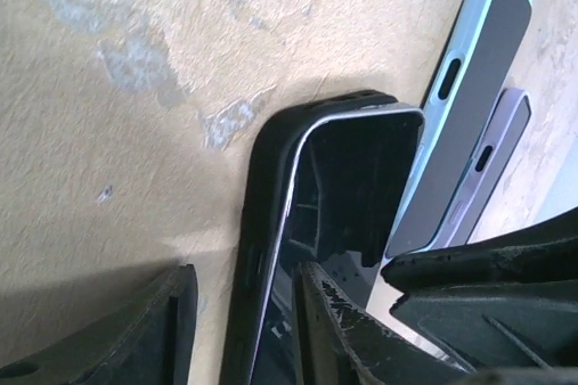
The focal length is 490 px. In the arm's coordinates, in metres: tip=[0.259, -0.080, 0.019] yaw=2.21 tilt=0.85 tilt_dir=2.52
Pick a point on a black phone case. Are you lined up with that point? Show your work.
Black phone case: pixel (289, 123)
Spot straight below the gripper: (211, 250)
Gap right in the image ≈ 0.026 m
Gap up in the image ≈ 0.039 m
Image right, in the arm's axes = (cos(yaw), sin(yaw)) = (cos(2.21), sin(2.21)) = (-0.597, 0.803)
Image up, in the arm's axes = (-sin(yaw), cos(yaw)) = (-0.803, -0.597)
Move = gap right × image right + gap up × image up = 0.026 × (-0.597, 0.803) + 0.039 × (-0.803, -0.597) = (-0.047, -0.002) m
Goal = tip + move = (0.259, -0.080) + (-0.047, -0.002) = (0.212, -0.082) m
Distance to move = √((-0.047)² + (-0.002)²) = 0.047 m
Lined up (within 0.02 m)? 0.047 ≥ 0.02, so no
